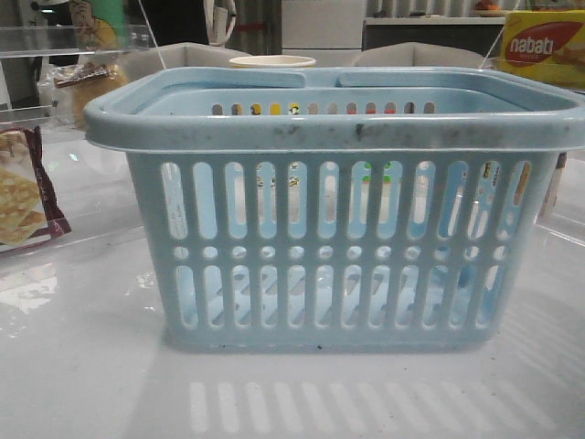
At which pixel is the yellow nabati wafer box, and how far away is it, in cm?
(548, 46), 58.3 cm
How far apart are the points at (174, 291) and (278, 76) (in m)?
0.238
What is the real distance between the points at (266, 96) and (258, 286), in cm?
21.5
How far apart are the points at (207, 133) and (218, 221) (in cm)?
6.5
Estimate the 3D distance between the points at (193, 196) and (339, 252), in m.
0.100
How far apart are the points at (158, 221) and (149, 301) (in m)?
0.143
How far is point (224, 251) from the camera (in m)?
0.295
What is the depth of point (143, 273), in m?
0.444
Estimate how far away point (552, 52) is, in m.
0.582
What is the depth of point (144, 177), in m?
0.277
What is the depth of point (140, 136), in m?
0.241
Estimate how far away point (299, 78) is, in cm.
44.2
